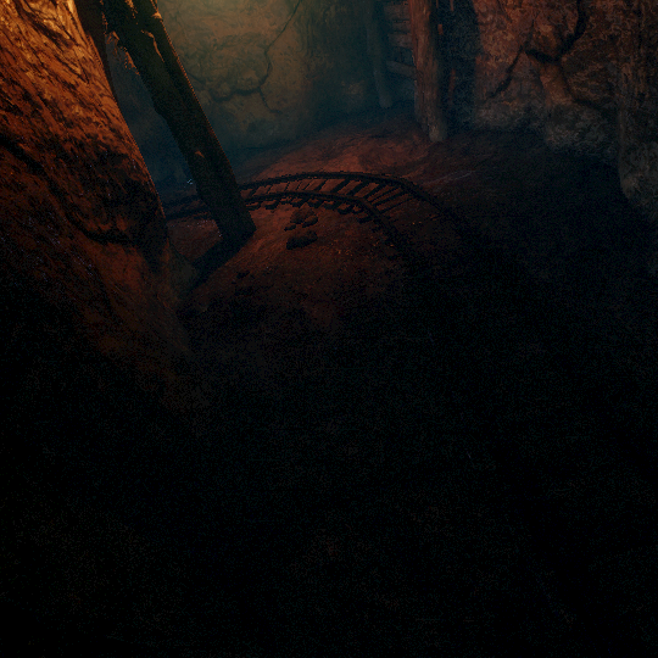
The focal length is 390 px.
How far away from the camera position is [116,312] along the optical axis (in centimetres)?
305

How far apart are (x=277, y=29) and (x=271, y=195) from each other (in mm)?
4576

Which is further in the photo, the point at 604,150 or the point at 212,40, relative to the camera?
the point at 212,40

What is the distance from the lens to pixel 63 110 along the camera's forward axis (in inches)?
123

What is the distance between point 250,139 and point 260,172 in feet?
6.54

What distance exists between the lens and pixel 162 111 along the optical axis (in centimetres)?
486

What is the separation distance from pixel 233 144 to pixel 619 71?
8678 mm

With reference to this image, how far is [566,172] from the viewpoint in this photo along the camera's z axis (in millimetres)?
5031

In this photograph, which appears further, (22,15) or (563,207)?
(563,207)

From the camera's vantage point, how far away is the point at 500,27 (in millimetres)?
5540

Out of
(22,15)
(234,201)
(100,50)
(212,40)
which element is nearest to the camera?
(22,15)

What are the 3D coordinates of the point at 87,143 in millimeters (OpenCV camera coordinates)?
(-2156, -1676, 3374)

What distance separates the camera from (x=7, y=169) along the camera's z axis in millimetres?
2406

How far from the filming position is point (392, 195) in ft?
19.0

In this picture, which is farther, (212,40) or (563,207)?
(212,40)

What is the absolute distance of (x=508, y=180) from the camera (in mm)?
5399

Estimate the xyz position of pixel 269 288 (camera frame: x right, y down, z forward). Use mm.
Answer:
(-736, -540, 4816)

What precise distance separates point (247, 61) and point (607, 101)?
7690mm

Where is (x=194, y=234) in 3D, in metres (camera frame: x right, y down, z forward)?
(-2.45, -1.76, 6.98)

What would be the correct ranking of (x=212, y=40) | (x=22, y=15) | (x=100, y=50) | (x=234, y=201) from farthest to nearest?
(x=212, y=40)
(x=234, y=201)
(x=100, y=50)
(x=22, y=15)

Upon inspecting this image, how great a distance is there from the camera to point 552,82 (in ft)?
16.1

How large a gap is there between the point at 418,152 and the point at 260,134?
4864 mm

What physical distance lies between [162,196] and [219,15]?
412cm
